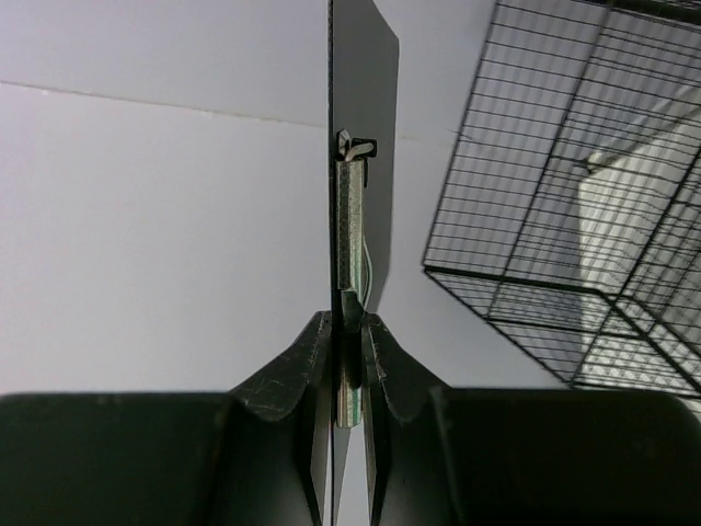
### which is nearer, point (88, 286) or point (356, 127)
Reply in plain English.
Point (356, 127), it seems.

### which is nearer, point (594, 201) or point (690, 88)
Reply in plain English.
Point (690, 88), it seems.

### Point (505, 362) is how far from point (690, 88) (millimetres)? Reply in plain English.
Roughly 345 mm.

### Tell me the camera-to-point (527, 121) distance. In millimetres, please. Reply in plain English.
About 519 mm.

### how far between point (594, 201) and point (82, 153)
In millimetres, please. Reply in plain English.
Approximately 638 mm.

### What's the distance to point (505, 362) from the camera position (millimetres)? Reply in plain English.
Estimated at 541 mm.

